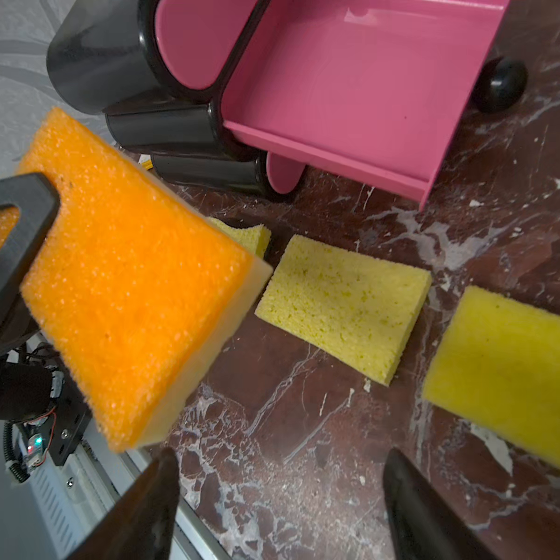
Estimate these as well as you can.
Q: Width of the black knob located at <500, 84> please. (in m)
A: 0.028 metres.
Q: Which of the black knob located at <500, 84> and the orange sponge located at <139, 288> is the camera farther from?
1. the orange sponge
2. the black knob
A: 2
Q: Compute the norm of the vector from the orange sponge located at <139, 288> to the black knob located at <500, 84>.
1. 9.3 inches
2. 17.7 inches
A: 1
